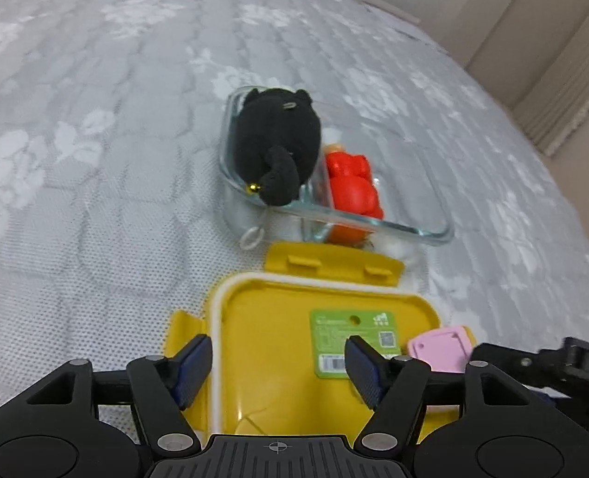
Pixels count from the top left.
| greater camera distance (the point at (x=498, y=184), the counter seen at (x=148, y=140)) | Not in view |
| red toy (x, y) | (x=352, y=184) |
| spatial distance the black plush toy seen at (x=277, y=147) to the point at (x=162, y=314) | 0.13 m |
